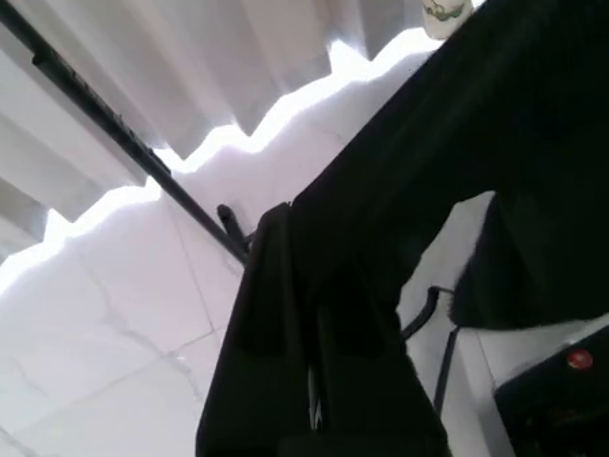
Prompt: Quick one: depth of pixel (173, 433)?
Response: About 100.7 cm

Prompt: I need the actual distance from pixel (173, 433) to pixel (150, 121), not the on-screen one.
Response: About 77.4 cm

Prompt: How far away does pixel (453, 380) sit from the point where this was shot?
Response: About 71.5 cm

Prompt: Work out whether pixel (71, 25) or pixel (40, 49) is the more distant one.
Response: Pixel (71, 25)

